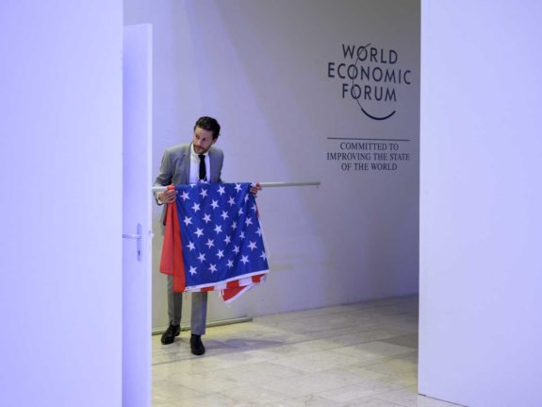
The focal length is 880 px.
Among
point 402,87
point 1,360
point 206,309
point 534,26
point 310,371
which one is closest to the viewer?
point 1,360

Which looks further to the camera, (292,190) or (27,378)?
(292,190)

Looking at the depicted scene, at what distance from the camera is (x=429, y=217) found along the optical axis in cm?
549

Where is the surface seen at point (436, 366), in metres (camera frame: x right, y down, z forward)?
(1.04, 1.02, 5.50)

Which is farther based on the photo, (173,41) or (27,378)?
(173,41)

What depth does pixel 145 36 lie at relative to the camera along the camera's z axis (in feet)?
13.1

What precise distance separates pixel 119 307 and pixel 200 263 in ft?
9.54

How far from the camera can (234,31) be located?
8.03 meters

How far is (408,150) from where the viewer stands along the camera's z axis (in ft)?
32.1

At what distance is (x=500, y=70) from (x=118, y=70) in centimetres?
237

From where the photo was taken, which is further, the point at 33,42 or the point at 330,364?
the point at 330,364

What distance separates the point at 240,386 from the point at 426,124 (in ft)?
6.83

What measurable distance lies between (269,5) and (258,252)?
8.40 feet

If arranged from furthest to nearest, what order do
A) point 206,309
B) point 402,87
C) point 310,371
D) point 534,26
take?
point 402,87 → point 206,309 → point 310,371 → point 534,26

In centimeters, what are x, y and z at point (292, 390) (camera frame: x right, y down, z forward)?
(14, 121, 571)

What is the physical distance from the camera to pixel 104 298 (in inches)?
148

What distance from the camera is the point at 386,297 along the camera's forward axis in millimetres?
9579

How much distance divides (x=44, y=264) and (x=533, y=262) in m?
2.74

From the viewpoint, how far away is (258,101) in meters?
8.28

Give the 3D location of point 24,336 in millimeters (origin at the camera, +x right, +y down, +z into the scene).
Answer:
(-978, 526, 3497)

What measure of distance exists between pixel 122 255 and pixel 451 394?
2481mm

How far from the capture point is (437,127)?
5.43m

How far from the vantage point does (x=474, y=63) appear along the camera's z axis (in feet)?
17.0
